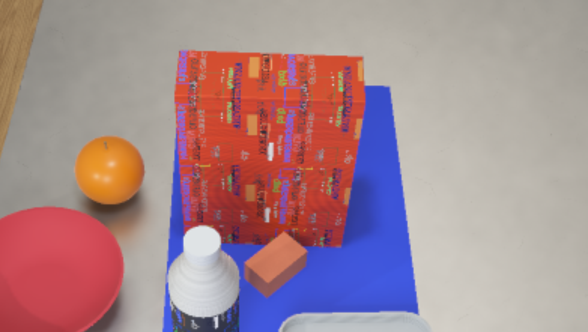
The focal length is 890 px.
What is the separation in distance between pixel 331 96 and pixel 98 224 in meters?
0.277

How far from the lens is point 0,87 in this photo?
82.34 inches

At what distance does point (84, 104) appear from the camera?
102.9 centimetres

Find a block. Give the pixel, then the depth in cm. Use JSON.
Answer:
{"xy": [275, 265], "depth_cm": 86.4}

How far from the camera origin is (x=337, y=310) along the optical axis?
0.866 meters

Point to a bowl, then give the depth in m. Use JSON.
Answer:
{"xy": [38, 277], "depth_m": 0.867}

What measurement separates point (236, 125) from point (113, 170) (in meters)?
0.178

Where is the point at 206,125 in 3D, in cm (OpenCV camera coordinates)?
(-7.6, -3.5, 77.7)

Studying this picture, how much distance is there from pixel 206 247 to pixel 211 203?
16.0 centimetres

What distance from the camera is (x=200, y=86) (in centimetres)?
75.7

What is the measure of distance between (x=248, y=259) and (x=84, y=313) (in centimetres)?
17.3

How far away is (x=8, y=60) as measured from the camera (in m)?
2.152

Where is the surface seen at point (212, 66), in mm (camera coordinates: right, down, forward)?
(-70, -85, 773)

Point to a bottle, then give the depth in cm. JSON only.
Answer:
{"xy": [205, 302], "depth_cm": 72.4}

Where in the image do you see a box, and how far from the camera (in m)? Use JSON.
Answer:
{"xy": [268, 143], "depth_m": 0.794}

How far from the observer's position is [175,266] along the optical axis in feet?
2.406

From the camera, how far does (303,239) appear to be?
35.60 inches

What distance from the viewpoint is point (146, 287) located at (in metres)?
0.871
